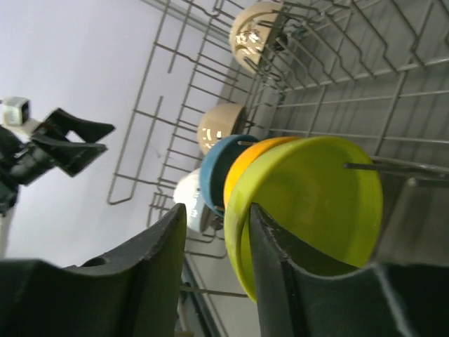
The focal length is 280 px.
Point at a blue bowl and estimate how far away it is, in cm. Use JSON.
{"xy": [217, 163], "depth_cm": 34.1}
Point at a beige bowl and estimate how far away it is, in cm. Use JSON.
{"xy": [222, 122], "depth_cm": 44.1}
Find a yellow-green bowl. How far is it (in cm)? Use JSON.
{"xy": [330, 203], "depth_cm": 21.4}
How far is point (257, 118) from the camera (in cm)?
57.4
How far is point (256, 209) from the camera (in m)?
0.129
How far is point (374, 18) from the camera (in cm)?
33.6
